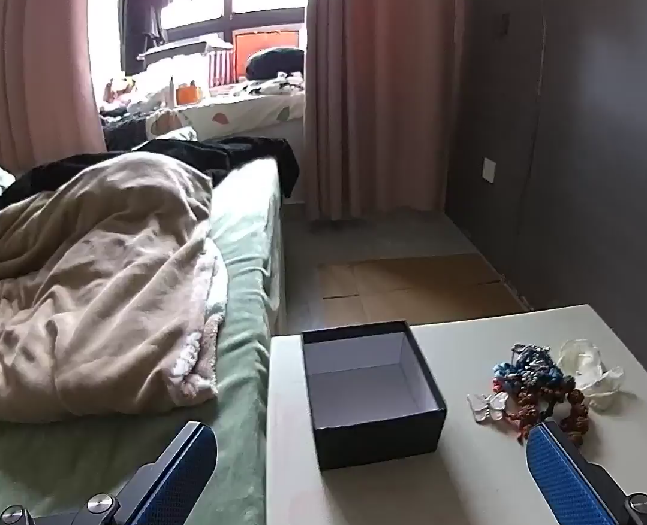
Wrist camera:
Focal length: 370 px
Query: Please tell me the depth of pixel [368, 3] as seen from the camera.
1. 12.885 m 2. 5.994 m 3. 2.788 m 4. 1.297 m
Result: 4. 1.297 m
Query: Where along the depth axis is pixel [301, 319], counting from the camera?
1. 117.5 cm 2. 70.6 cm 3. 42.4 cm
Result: 1. 117.5 cm
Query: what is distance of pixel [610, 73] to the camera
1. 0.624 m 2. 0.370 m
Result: 1. 0.624 m
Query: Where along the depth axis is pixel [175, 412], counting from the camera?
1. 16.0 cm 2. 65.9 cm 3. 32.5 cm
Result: 3. 32.5 cm
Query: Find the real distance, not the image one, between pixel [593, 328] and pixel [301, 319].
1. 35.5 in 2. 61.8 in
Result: 1. 35.5 in
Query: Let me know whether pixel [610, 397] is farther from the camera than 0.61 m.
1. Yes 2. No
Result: 2. No
